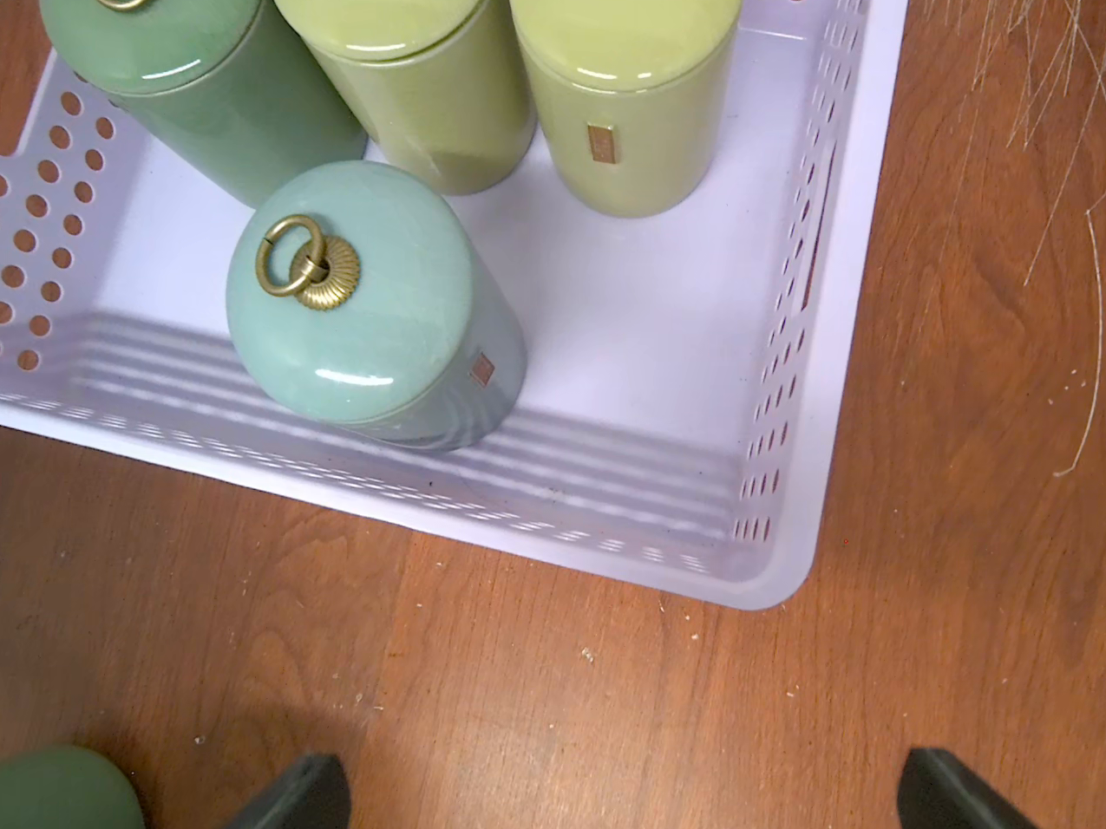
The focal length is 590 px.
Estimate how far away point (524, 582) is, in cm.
25.4
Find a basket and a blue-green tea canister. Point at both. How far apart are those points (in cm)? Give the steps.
Basket: pixel (26, 276), depth ≈ 24.5 cm
Blue-green tea canister: pixel (373, 326), depth ≈ 17.2 cm
Difference in the image plane ≈ 18.2 cm
Depth difference = 24.5 - 17.2 = 7.3 cm
Total distance = sqrt(difference in the image plane^2 + depth difference^2) = sqrt(18.2^2 + 7.3^2) = 19.6 cm
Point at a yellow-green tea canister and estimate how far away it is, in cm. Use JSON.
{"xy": [628, 16], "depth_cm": 18.2}
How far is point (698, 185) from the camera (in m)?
0.265
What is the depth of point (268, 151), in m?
0.237
